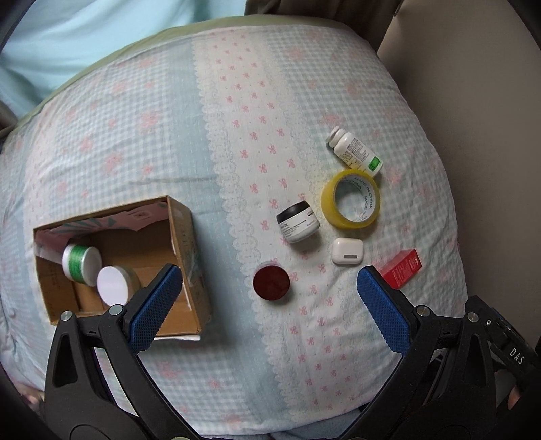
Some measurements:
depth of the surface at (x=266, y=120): 35.5 centimetres
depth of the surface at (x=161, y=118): 33.5 centimetres
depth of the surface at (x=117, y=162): 31.1 centimetres
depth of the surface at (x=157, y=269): 29.3 centimetres
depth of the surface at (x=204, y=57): 36.9 centimetres
